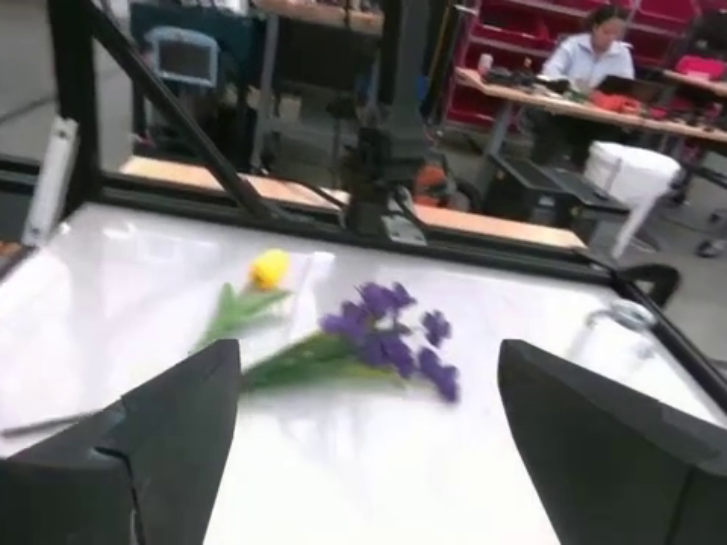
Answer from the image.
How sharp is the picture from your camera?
The picture is rather blurry, and the white tabletop looks very bright.
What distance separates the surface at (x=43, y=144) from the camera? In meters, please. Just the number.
2.65
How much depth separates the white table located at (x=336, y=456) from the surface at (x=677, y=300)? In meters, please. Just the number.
2.40
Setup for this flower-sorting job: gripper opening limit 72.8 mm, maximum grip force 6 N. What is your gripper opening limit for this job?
My gripper opening limit is 72.8 mm.
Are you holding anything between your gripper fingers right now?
No, nothing is gripped.
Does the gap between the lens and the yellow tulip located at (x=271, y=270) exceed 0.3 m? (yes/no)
Yes.
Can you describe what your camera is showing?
Two dark gripper fingers reach over a white table with a yellow flower and a bunch of purple flowers lying on it, while a person sits at a cluttered workbench in the background.
